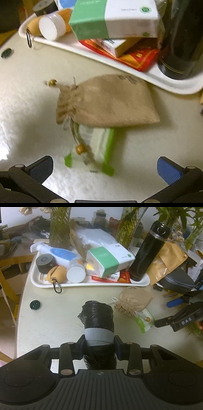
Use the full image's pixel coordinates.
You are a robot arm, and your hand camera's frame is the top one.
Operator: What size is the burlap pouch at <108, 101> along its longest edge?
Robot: 5.0 in
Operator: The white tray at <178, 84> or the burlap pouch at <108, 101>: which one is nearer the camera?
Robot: The burlap pouch
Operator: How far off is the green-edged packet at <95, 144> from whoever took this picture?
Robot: 7.6 in
